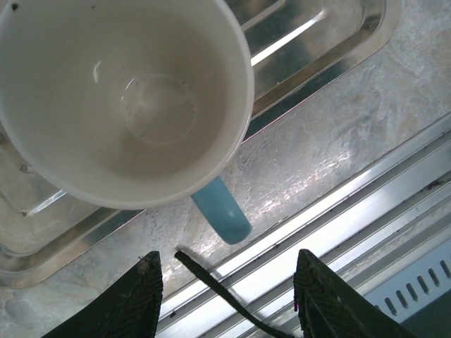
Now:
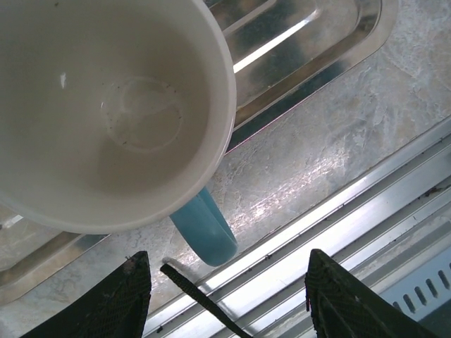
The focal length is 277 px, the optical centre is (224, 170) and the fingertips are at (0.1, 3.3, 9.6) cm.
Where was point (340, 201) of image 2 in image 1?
[345, 192]
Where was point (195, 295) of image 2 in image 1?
[207, 281]
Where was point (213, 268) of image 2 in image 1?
[224, 256]
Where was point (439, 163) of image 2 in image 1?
[441, 157]
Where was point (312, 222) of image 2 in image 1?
[318, 212]
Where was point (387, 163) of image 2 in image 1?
[390, 157]
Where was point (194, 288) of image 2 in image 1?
[206, 274]
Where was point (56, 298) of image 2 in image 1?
[77, 282]
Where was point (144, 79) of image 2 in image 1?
[161, 76]
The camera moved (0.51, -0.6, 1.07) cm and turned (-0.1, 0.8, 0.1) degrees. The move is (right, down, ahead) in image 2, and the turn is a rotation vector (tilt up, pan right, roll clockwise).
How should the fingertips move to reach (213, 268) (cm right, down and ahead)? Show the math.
Match in image 1: (224, 256)
Lens distortion: small
Without the rotation = (224, 256) rotated by (0.1, -0.8, -0.1) degrees = (220, 255)
Disparity in y = 255 - 268 = -13 px
Pixels from centre = 255 - 170 = 85 px
Depth = (focal length × move down - pixels from centre × move ahead) / disparity = (277 × (-0.6) - 85 × 1.07) / (-13) = (-166.2 - 90.95) / (-13) = -257.15 / (-13) = 19.8 cm
Right of the camera = (x - centre x) × depth / focal length = (213 - 224) × 19.8 / 277 = -0.8 cm
Down from the camera = (y - centre y) × depth / focal length = (268 - 170) × 19.8 / 277 = 7.0 cm
Offset = (right, down, depth) - fingertips = (-0.8, 7.0, 19.8) - (0.1, 3.3, 9.6) = (-0.9, 3.7, 10.2) cm
Between the fingers? no
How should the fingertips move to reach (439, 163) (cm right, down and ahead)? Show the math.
Match in image 1: (441, 157)
Lens distortion: small
Without the rotation = (441, 157) rotated by (0.1, -0.8, -0.1) degrees = (435, 156)
Disparity in y = 156 - 163 = -7 px, too small to triangulate
Depth ≈ 20.8 cm
Right of the camera ≈ 16.4 cm
Down from the camera ≈ -0.5 cm
Offset = (right, down, depth) - fingertips = (16.4, -0.5, 20.8) - (0.1, 3.3, 9.6) = (16.3, -3.8, 11.2) cm
Between the fingers? no
